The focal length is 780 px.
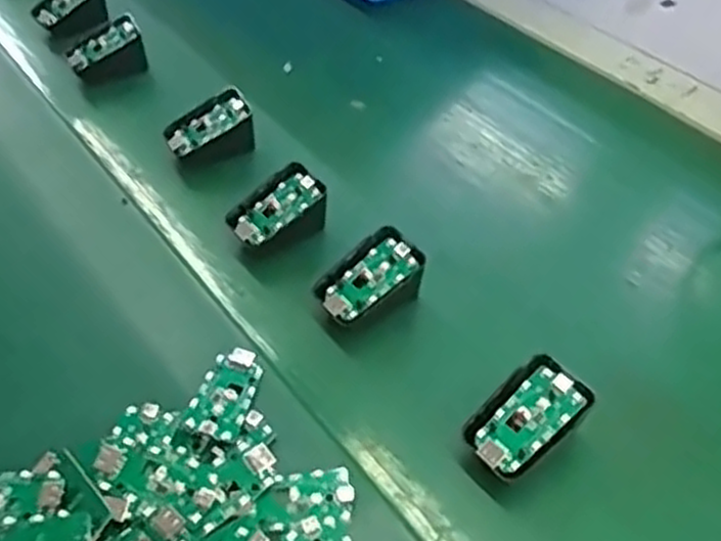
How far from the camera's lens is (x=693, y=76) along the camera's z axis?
0.679 m

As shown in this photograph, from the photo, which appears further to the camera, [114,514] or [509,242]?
[509,242]

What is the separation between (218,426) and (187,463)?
28 mm

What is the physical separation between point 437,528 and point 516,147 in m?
0.330

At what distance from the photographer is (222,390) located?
455 millimetres

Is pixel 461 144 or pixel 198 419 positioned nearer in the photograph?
pixel 198 419

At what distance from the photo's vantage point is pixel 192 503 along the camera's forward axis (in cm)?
40.5

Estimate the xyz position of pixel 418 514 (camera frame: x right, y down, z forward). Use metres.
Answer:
(0.031, 0.130, 0.418)

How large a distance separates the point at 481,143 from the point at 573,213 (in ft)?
0.320

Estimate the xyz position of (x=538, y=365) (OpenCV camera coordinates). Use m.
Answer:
(0.100, 0.054, 0.442)

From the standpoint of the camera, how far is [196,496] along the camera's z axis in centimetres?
40.6

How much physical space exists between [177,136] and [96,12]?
247 millimetres

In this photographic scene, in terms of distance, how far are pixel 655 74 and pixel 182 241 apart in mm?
431

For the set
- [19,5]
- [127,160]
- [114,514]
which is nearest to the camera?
[114,514]

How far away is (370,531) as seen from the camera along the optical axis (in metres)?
0.404

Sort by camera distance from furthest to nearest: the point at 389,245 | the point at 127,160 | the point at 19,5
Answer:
the point at 19,5, the point at 127,160, the point at 389,245

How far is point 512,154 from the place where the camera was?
2.044 ft

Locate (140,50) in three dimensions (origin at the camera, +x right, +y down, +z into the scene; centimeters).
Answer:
(-19.7, -19.7, 69.4)

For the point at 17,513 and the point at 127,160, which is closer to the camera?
the point at 17,513

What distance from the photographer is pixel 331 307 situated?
1.617 feet

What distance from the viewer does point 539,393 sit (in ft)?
1.425

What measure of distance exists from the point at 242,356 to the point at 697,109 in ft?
1.412

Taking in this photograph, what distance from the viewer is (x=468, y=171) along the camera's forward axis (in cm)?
60.6
